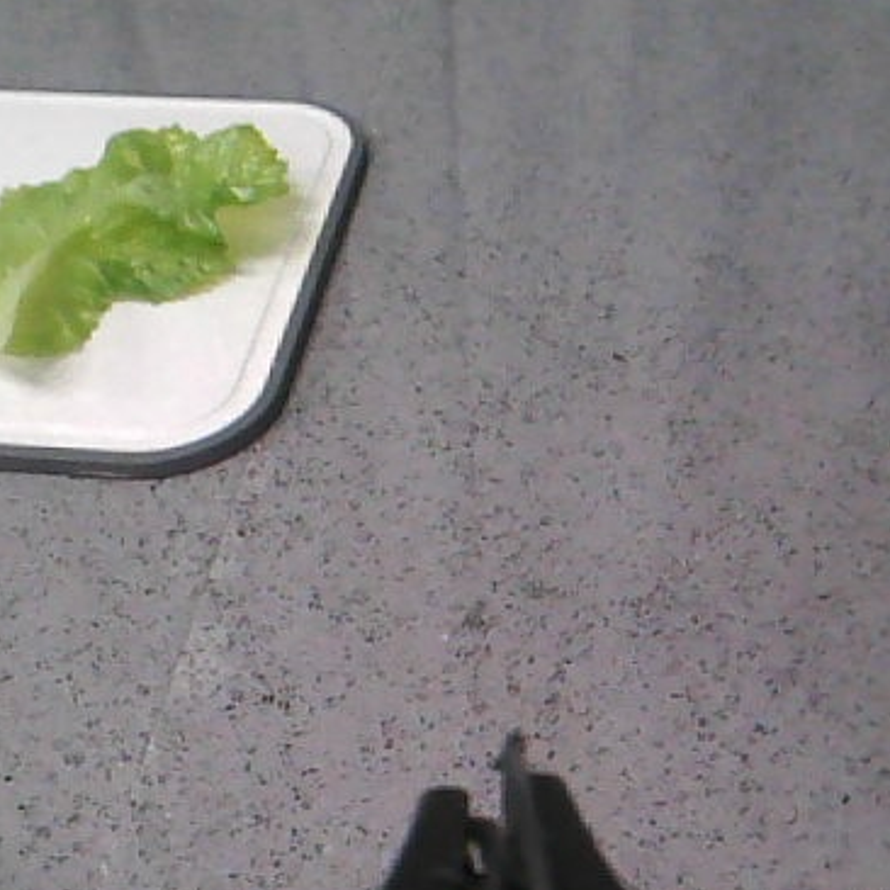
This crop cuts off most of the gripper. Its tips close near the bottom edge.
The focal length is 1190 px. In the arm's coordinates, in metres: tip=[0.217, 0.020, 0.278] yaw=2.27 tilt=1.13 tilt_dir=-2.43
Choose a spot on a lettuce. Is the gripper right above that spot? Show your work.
Lettuce: pixel (127, 229)
Spot straight below the gripper: below the image
Gap right in the image: about -0.140 m
Gap up in the image: about 0.349 m
Image right, in the arm's axes = (cos(yaw), sin(yaw)) = (cos(2.27), sin(2.27)) = (-0.644, 0.765)
Image up, in the arm's axes = (-sin(yaw), cos(yaw)) = (-0.765, -0.644)
Move = gap right * image right + gap up * image up = -0.140 * (-0.644, 0.765) + 0.349 * (-0.765, -0.644) = (-0.177, -0.332) m
Goal = tip + move = (0.217, 0.020) + (-0.177, -0.332) = (0.040, -0.312) m
Distance to move = sqrt((-0.177)^2 + (-0.332)^2) = 0.376 m
Lined up (within 0.02 m)? 0.376 >= 0.02, so no
